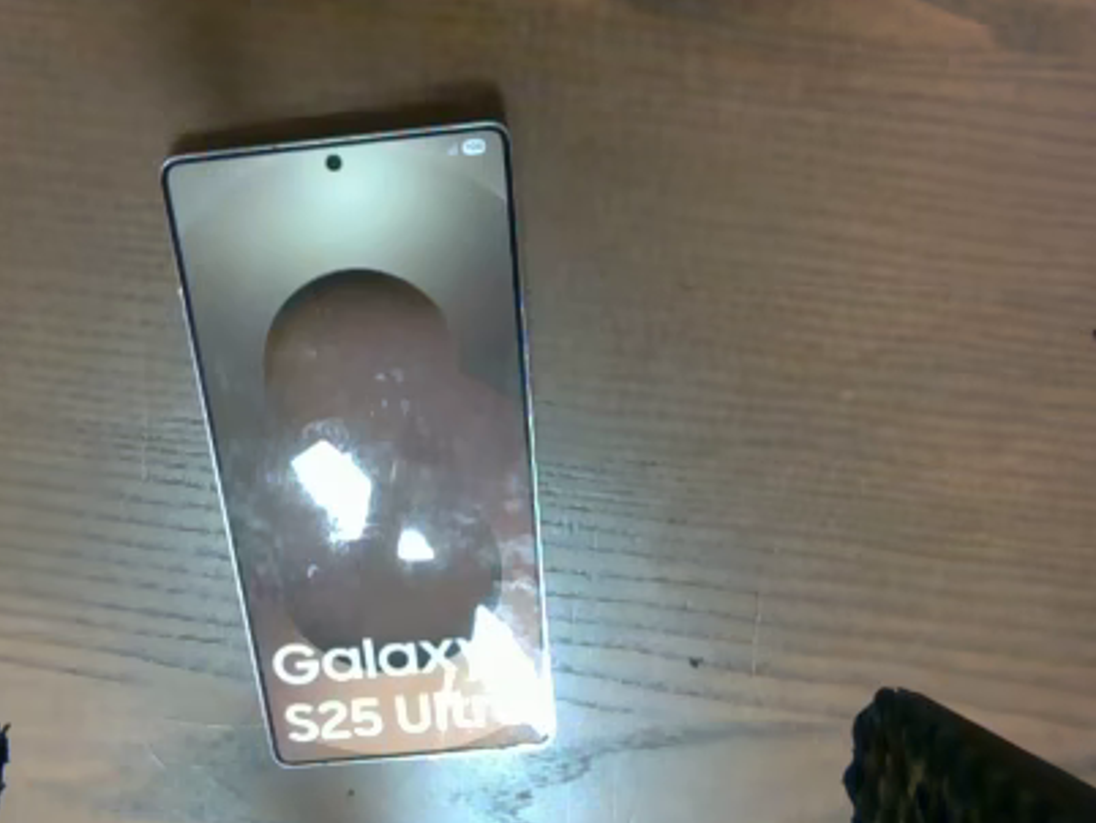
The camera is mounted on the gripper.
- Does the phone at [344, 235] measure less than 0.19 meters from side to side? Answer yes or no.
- Yes.
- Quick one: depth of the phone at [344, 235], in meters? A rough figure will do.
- It's about 0.20 meters away.
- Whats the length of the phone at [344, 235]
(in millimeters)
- around 159 millimeters
